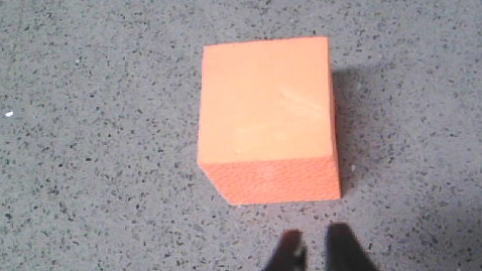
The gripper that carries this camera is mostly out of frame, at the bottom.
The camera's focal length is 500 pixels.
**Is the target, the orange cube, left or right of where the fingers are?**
left

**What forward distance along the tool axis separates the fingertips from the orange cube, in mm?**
104 millimeters

